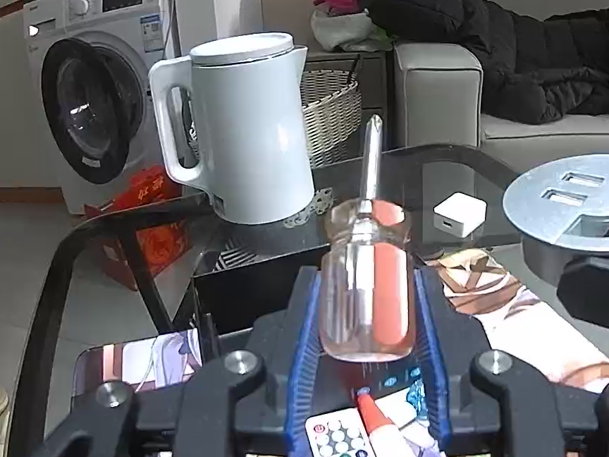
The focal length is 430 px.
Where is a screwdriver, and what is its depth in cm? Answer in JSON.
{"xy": [369, 284], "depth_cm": 10.6}
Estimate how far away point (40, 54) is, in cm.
111.0
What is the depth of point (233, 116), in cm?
49.2
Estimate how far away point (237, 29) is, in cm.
135.9
